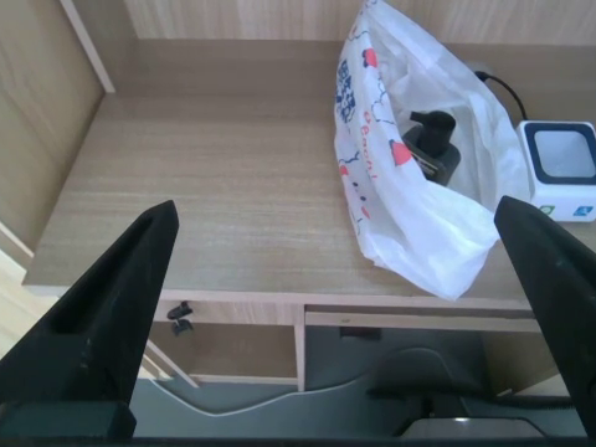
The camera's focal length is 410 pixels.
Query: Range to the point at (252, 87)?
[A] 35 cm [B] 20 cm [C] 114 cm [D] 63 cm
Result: D
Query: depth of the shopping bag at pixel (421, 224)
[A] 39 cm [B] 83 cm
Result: A
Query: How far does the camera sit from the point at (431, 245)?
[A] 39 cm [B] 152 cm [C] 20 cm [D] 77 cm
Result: A
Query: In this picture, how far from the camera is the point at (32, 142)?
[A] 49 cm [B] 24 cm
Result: A
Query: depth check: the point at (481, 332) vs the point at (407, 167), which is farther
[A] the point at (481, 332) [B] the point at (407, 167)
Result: A
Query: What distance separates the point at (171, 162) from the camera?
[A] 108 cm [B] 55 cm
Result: B
